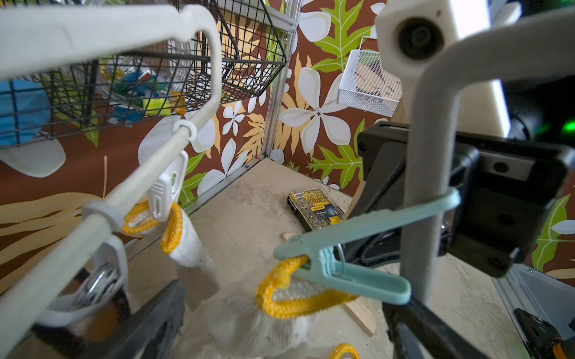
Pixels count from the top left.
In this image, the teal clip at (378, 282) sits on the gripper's right.
